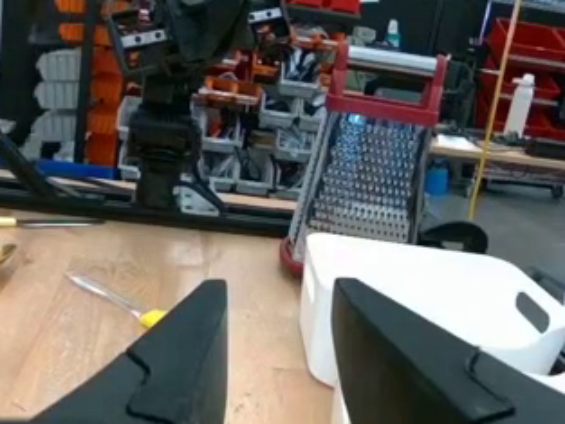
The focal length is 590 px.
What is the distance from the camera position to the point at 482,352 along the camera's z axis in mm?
78

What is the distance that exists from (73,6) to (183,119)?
227.6cm

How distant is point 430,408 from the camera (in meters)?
0.07

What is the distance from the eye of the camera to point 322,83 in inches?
91.57

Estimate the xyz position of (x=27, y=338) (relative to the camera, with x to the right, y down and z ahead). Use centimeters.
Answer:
(-20.1, 10.0, 44.5)

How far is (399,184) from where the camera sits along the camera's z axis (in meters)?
0.64

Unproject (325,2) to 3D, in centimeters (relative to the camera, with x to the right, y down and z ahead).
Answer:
(16.1, -80.4, 226.5)

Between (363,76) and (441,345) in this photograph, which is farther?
(363,76)

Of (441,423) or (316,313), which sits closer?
(441,423)

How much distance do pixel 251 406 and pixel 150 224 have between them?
1.216ft

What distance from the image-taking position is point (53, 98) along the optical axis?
276.4 centimetres

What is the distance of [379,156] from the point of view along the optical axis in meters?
0.64

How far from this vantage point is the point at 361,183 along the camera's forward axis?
0.64 metres

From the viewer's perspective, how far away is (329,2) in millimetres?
2267

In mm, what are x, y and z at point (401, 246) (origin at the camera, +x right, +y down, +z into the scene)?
(115, 34, 593)

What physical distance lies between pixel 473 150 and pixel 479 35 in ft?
8.89

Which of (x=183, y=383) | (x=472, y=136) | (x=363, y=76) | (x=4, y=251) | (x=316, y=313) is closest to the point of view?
(x=183, y=383)

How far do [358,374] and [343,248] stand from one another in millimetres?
479

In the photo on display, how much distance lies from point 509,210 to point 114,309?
4589 mm

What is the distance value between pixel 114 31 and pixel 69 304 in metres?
0.25

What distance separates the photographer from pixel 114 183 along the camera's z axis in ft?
2.69

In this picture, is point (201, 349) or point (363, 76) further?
point (363, 76)

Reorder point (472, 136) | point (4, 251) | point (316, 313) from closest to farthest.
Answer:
point (316, 313) < point (4, 251) < point (472, 136)
